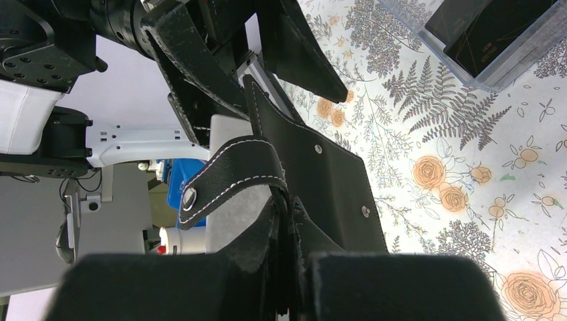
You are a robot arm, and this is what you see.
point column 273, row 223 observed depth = 4.1 inches
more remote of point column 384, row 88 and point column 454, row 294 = Point column 384, row 88
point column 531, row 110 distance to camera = 10.4 inches
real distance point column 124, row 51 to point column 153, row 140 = 12.6 inches
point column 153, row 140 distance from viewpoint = 17.7 inches
